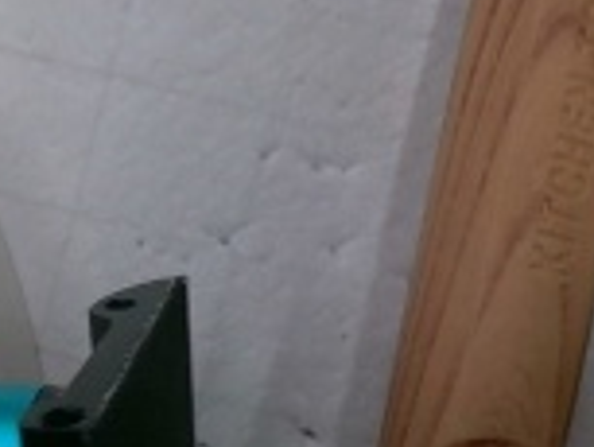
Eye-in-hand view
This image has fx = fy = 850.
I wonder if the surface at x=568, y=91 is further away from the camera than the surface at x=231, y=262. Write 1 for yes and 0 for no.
0
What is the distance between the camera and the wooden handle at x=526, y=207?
90 millimeters.
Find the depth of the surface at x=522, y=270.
89 millimeters.
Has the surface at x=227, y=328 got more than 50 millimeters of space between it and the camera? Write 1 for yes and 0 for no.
1
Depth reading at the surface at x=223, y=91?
117 millimeters.
